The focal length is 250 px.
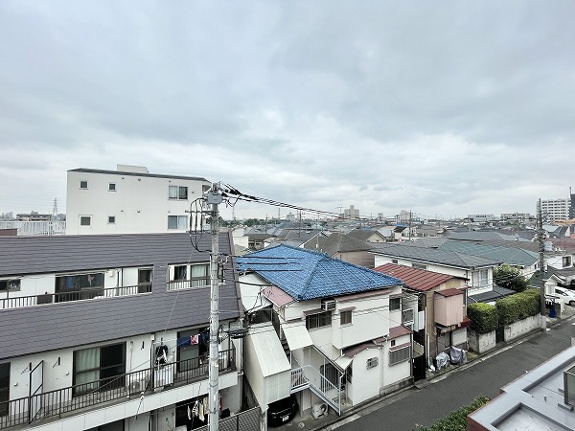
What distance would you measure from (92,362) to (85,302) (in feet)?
6.74

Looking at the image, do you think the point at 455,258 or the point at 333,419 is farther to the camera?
the point at 455,258

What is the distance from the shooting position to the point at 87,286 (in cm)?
956

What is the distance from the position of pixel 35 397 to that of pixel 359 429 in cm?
1117

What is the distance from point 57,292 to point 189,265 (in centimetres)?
448

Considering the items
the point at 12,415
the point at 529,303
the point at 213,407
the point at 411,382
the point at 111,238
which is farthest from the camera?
the point at 529,303

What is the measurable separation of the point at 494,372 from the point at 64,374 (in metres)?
19.7

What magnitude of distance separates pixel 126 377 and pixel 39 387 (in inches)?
91.4

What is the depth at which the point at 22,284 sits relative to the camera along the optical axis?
8.79 metres

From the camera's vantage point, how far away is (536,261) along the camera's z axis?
24.8m

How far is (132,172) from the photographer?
2286 cm

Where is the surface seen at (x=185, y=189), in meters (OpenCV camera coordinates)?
(-9.83, -2.54, 24.41)

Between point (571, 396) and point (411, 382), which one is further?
point (411, 382)

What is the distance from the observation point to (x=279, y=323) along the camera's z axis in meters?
11.8

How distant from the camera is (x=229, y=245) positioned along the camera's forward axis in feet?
39.9

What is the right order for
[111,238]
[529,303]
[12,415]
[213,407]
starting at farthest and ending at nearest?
1. [529,303]
2. [111,238]
3. [12,415]
4. [213,407]

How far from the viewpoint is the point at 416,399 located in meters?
11.7

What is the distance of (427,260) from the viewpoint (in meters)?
19.7

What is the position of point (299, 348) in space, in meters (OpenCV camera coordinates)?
(0.46, 5.05, 9.64)

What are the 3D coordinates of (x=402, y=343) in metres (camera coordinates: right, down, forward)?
(5.74, 6.42, 12.71)

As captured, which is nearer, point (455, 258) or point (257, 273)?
point (257, 273)

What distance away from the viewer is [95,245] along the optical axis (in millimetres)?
10133

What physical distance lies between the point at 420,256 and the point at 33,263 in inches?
926
